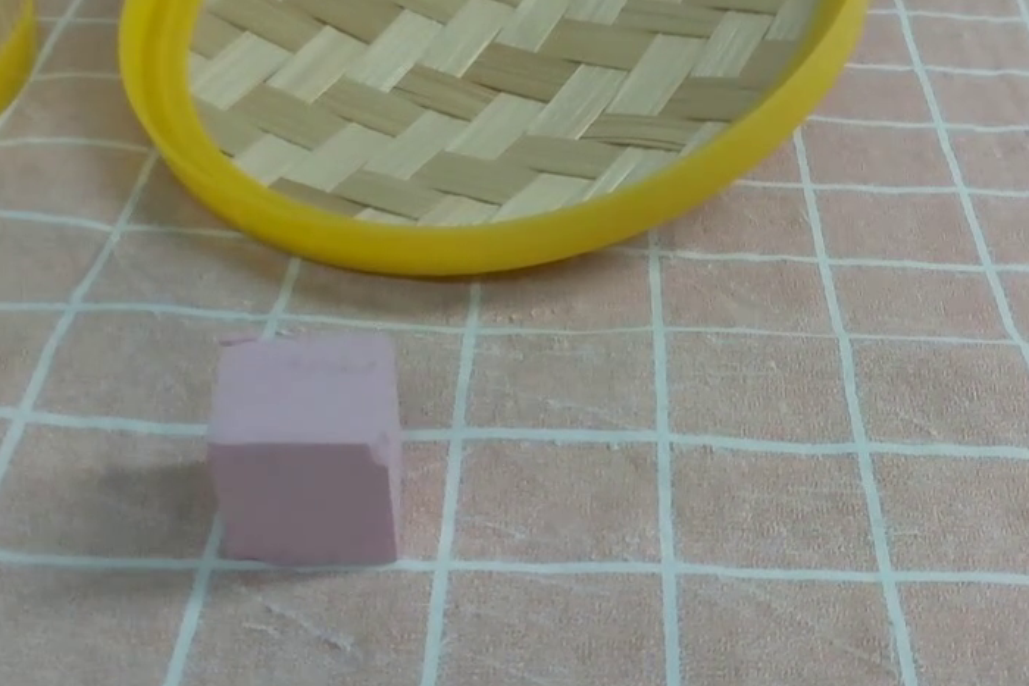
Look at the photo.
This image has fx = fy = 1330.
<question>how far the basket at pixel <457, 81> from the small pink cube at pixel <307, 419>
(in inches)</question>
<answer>7.0 in</answer>
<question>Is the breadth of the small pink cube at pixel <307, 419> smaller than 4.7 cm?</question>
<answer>yes</answer>
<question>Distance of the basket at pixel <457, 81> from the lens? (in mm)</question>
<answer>406 mm</answer>
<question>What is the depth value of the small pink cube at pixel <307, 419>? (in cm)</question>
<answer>26.4 cm</answer>
